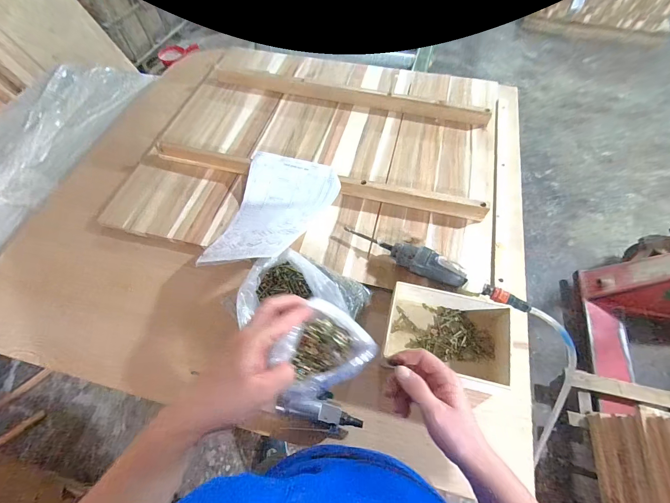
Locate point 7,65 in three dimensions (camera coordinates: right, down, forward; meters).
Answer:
(-1.351, -0.766, 1.291)

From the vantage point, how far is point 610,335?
128.2cm

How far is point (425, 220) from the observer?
66.4 centimetres

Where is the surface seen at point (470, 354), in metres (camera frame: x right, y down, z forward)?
(0.231, 0.175, 0.533)

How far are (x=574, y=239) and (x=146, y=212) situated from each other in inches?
73.58

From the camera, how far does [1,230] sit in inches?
31.11

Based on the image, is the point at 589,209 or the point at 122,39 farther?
the point at 122,39

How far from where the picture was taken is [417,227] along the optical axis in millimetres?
657

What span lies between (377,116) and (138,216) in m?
0.629

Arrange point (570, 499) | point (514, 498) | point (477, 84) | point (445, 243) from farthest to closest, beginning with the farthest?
point (570, 499) → point (477, 84) → point (445, 243) → point (514, 498)

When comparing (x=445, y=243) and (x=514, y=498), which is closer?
(x=514, y=498)

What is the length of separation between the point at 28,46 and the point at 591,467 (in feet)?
8.773

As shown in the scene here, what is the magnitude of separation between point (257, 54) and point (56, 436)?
5.005 feet

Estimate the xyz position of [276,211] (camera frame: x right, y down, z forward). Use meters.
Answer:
(-0.119, -0.082, 0.643)

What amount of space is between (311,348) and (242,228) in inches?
14.27

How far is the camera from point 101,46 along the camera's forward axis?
1.517 metres

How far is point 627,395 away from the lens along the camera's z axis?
1120 mm

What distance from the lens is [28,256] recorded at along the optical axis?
65.6cm

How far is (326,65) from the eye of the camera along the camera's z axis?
3.107ft

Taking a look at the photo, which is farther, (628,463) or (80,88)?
(80,88)

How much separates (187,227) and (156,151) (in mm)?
241

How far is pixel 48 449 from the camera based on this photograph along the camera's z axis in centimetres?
113.6

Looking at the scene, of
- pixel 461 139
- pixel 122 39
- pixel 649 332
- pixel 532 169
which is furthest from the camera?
pixel 122 39
